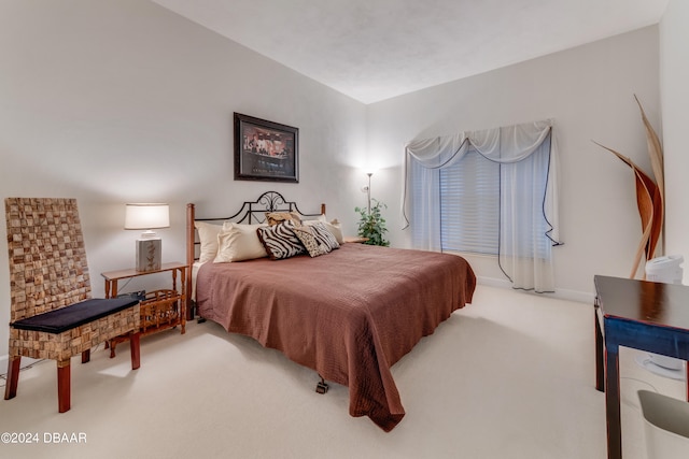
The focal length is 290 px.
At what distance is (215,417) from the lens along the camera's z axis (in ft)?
5.15

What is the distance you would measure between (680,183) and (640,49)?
5.83 feet

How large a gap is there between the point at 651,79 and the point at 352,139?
142 inches

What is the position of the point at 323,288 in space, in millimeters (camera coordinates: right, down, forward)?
(-135, 382, 1848)

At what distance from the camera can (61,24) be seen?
7.08 ft

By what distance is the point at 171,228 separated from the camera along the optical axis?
2848mm

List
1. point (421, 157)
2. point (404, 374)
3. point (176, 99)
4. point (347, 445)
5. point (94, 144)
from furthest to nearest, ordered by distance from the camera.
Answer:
point (421, 157)
point (176, 99)
point (94, 144)
point (404, 374)
point (347, 445)

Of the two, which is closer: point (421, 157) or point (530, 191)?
point (530, 191)

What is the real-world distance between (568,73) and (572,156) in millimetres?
971

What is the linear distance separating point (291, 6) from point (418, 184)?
2.90 m

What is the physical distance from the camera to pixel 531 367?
2.06m

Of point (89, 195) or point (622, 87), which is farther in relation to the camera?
point (622, 87)

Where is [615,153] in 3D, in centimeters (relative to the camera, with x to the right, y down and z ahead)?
(270, -76, 285)

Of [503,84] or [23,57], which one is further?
[503,84]

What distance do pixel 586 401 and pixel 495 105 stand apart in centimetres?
352

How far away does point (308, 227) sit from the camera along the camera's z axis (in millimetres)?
3270

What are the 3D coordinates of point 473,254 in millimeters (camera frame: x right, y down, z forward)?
(1873, 361, 4172)

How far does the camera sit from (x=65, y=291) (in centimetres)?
195

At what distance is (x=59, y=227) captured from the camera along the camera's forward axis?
2004 mm

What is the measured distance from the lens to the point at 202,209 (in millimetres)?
3076

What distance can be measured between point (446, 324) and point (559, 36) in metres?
3.31

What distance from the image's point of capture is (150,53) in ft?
8.57

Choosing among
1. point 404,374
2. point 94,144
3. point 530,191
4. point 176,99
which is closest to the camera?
point 404,374
